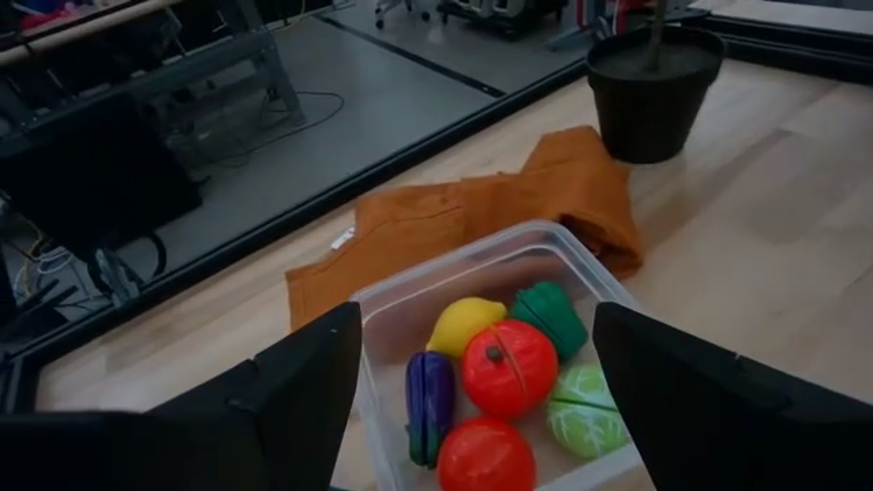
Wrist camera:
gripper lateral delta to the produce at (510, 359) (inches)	right 1.2
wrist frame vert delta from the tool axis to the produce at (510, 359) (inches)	down 3.6
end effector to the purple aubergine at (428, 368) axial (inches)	5.8
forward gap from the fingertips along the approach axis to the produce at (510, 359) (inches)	4.8
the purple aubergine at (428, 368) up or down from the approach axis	down
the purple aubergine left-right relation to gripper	left
